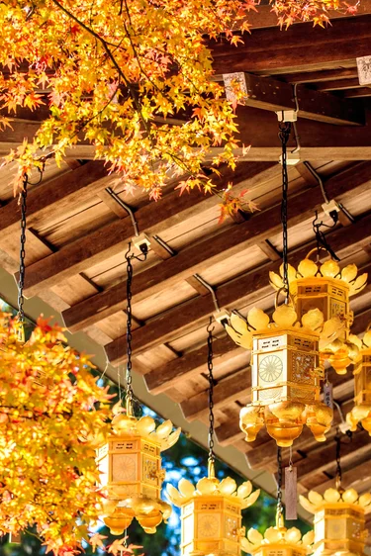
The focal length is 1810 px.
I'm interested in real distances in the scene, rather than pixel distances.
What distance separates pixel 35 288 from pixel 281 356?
2.72m

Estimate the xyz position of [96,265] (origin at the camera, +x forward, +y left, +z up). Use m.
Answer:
(9.60, 0.47, 0.07)

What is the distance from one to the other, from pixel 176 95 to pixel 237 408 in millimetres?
6269

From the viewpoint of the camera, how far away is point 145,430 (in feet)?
27.0

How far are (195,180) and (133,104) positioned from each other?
40 centimetres

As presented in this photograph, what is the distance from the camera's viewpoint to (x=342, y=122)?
739 centimetres

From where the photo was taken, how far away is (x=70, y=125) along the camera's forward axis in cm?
560

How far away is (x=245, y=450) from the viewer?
40.9ft

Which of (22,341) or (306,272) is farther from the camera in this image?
(306,272)

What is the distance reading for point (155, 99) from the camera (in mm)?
5647

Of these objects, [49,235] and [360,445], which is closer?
[49,235]

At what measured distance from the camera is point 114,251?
9202 millimetres

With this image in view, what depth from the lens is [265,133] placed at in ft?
24.4

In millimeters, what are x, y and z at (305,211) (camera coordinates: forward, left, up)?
(8947, -592, 330)

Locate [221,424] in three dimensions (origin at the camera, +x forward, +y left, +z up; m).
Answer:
(11.97, -0.24, -0.97)

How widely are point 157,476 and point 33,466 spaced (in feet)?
12.1

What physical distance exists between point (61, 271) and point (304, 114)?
2517 mm

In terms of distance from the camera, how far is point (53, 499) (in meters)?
4.63

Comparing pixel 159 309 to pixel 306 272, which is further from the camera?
pixel 159 309

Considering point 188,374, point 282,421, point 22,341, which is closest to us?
point 22,341

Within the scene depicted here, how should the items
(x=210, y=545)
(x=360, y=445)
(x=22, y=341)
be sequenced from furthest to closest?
1. (x=360, y=445)
2. (x=210, y=545)
3. (x=22, y=341)

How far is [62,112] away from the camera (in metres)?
5.60

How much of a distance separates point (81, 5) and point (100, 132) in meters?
0.39
